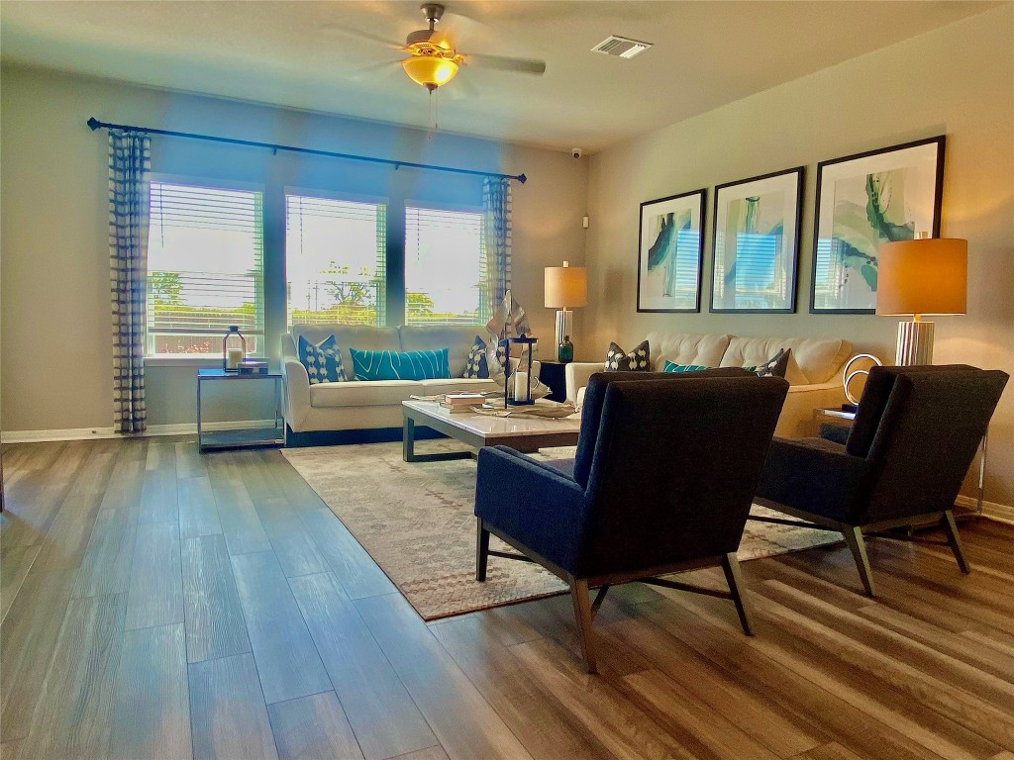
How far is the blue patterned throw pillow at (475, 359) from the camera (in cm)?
592.2
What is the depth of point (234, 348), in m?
5.207
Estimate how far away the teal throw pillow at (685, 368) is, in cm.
482.0
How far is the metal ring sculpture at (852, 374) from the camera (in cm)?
392.1
